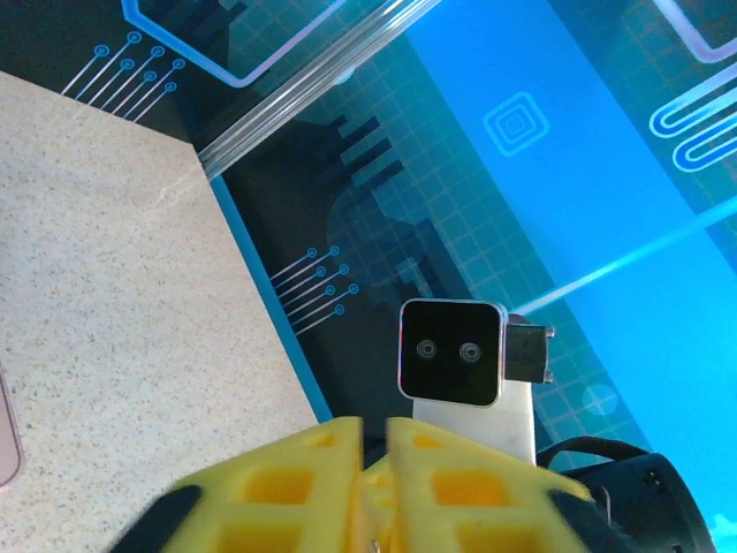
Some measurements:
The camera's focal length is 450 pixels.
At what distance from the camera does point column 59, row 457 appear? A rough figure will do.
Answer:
The distance between the lens and point column 59, row 457 is 36 centimeters.
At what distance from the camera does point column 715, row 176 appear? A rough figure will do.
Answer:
The distance between the lens and point column 715, row 176 is 57 centimeters.
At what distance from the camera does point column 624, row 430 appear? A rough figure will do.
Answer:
The distance between the lens and point column 624, row 430 is 60 centimeters.
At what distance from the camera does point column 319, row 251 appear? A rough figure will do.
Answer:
The distance between the lens and point column 319, row 251 is 78 centimeters.
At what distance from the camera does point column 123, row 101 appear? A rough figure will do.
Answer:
The distance between the lens and point column 123, row 101 is 64 centimeters.
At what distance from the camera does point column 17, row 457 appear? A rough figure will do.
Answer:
The distance between the lens and point column 17, row 457 is 27 centimeters.
